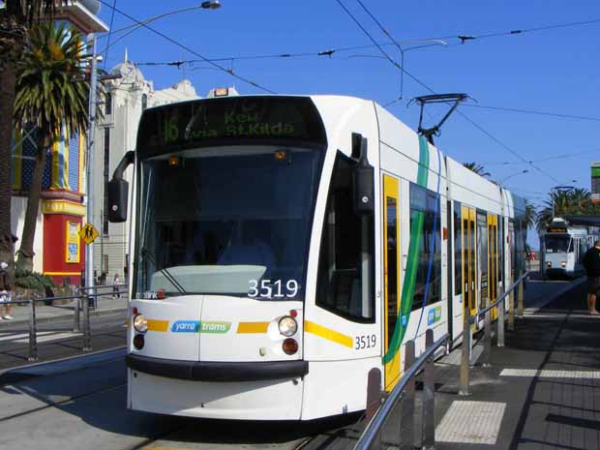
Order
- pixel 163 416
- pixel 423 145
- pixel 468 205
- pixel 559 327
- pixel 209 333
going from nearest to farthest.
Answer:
pixel 209 333 < pixel 163 416 < pixel 423 145 < pixel 468 205 < pixel 559 327

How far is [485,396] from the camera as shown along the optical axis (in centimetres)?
926

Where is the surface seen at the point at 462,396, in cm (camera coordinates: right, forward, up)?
(191, 927, -202)

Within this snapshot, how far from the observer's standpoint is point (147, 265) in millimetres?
7373

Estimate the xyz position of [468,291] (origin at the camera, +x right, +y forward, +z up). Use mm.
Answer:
(2872, 13346, -1136)

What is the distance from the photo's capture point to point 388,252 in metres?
7.86

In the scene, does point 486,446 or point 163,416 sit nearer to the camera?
point 486,446

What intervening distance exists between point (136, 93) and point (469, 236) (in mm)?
43664

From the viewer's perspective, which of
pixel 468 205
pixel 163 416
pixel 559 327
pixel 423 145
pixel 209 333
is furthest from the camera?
pixel 559 327

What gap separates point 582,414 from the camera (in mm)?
8138

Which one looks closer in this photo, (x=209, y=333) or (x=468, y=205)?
(x=209, y=333)

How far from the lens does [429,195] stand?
10328 mm

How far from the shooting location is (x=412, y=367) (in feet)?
18.6

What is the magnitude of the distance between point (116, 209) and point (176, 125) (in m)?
1.00

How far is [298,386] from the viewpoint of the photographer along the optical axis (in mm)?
6649

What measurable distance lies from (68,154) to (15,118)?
6582 millimetres

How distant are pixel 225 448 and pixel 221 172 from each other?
248cm

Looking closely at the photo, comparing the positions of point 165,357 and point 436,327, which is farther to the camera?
point 436,327

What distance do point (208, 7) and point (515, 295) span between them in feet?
36.5

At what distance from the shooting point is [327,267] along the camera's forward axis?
687cm

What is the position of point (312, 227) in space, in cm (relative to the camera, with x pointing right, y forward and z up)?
(10, 679, -3)

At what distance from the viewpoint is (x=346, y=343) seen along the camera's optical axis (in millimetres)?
7017

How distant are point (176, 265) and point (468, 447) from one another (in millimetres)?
3078
